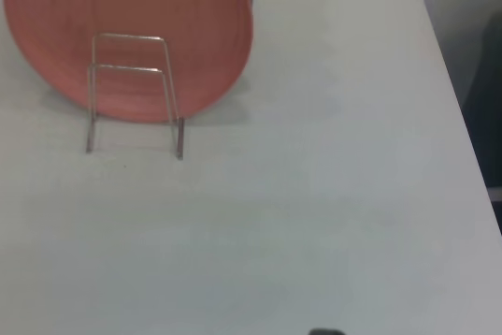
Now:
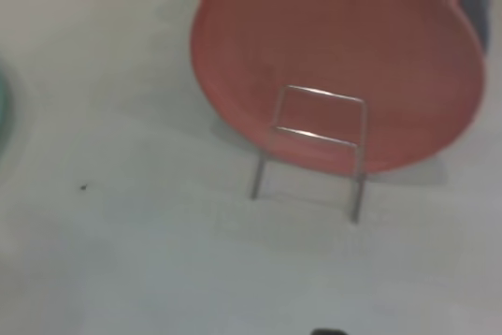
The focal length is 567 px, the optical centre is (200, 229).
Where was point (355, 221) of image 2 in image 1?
[180, 158]
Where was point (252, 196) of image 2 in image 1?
[87, 151]
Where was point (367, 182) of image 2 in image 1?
[185, 126]
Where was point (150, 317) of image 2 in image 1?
[4, 267]
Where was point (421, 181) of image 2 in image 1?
[228, 120]
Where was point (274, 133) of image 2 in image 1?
[98, 94]
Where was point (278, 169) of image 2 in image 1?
[107, 127]
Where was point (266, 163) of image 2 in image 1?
[96, 122]
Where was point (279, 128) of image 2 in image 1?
[102, 89]
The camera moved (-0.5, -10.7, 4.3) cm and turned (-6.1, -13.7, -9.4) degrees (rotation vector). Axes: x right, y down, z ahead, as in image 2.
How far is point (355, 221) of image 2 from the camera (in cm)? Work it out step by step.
Match in image 1: (180, 158)
Lens distortion: small
Without the rotation = (180, 158) rotated by (6.1, 13.7, 9.4) degrees = (335, 102)
Shift in y = 102 − 221 = -119 px
Pixels from centre = 102 − 229 = -127 px
Depth = (focal length × move down − pixels from centre × move ahead) / shift = (567 × (-10.7) − (-127) × 4.3) / (-119) = (-6066.9 − (-546.1)) / (-119) = -5520.8 / (-119) = 46.4 cm
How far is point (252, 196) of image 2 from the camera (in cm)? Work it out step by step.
Match in image 1: (87, 151)
Lens distortion: small
Without the rotation = (87, 151) rotated by (6.1, 13.7, 9.4) degrees = (242, 84)
Shift in y = 84 − 196 = -112 px
Pixels from centre = 84 − 229 = -145 px
Depth = (focal length × move down − pixels from centre × move ahead) / shift = (567 × (-10.7) − (-145) × 4.3) / (-112) = (-6066.9 − (-623.5)) / (-112) = -5443.4 / (-112) = 48.6 cm
